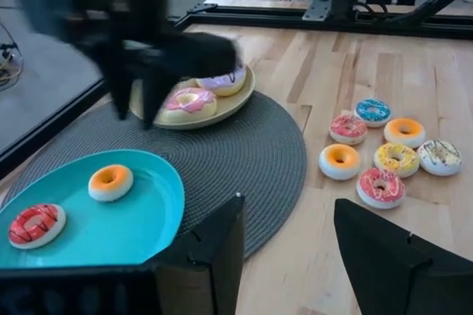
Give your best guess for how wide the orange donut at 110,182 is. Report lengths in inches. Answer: 1.9 in
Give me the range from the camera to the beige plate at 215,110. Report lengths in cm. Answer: 40.2 cm
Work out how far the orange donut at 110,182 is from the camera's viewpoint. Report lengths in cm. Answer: 31.9 cm
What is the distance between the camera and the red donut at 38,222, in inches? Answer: 11.3 in
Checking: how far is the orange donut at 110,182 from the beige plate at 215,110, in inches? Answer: 6.4 in
